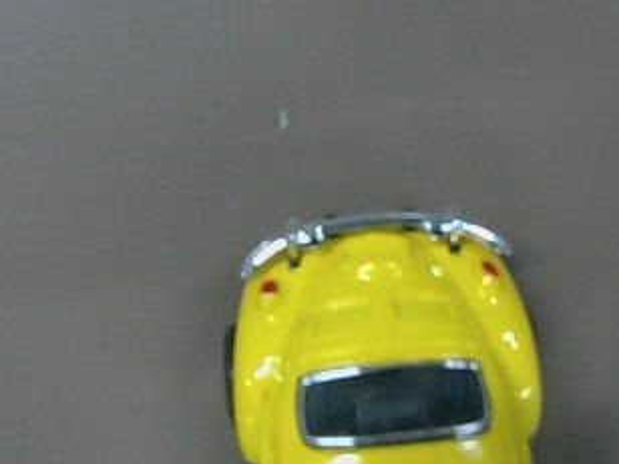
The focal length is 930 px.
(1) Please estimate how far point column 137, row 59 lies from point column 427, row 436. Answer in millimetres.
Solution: 77 millimetres.
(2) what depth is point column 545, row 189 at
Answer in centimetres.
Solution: 15.8 centimetres.
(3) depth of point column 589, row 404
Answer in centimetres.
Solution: 16.4 centimetres.
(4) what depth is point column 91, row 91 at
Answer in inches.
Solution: 6.1 inches.
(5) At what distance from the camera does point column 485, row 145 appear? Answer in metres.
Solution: 0.157 metres.
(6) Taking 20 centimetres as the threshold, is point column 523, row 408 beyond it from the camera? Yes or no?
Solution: No.
